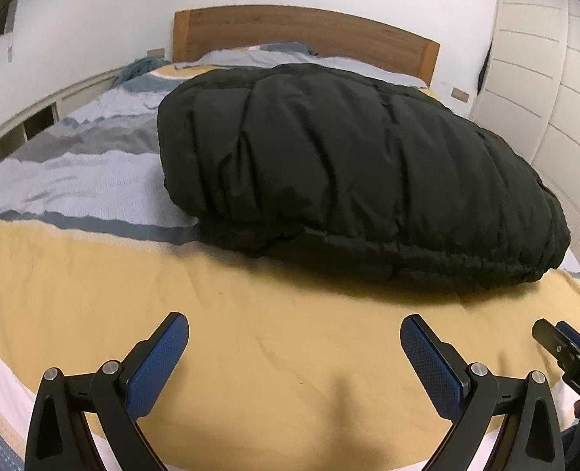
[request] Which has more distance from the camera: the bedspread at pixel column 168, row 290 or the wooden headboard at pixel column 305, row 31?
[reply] the wooden headboard
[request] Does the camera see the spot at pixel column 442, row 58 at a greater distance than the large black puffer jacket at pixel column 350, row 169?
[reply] yes
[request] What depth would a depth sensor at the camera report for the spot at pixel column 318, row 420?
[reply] 5.4 inches
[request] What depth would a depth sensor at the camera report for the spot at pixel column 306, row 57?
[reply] 49.0 inches
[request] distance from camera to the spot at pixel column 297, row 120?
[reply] 6.6 inches
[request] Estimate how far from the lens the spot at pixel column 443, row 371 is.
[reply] 2.6 inches
